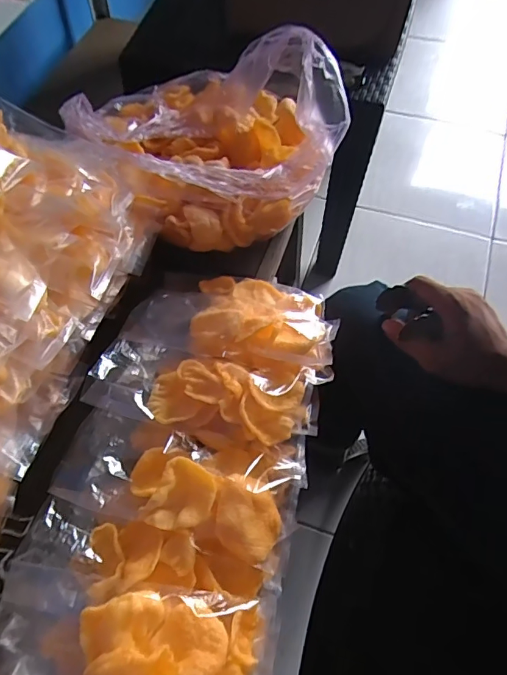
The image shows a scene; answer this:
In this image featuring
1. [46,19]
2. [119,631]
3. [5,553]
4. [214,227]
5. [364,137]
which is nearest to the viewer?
[119,631]

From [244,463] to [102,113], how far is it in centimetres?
46.0

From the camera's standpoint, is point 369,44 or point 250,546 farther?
point 369,44

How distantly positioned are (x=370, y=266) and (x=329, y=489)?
57.1cm

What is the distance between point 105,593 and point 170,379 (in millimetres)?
182

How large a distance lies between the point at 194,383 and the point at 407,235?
945 millimetres

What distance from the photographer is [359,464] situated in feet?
2.883

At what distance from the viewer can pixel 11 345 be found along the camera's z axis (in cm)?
31.9

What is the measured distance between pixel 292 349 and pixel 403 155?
1445 mm

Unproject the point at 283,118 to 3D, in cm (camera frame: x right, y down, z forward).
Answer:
(3.5, -26.8, 59.3)

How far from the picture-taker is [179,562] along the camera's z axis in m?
0.346

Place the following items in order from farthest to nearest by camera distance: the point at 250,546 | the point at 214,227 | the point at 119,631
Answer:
the point at 214,227, the point at 250,546, the point at 119,631

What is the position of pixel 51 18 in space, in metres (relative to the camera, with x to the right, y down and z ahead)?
(-0.492, -0.769, 1.136)

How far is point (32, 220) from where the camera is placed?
1.110 ft

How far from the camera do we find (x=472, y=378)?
43.5 cm

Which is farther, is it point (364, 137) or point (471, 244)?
point (471, 244)

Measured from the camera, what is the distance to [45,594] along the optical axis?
332 mm

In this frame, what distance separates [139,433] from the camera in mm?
415

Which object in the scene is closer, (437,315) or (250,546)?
(250,546)

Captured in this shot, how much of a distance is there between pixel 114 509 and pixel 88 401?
0.095 m

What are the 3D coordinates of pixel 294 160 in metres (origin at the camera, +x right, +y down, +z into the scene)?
(0.043, -0.188, 0.514)

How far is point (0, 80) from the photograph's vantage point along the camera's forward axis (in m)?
1.090

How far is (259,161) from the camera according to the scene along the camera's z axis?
0.563 metres
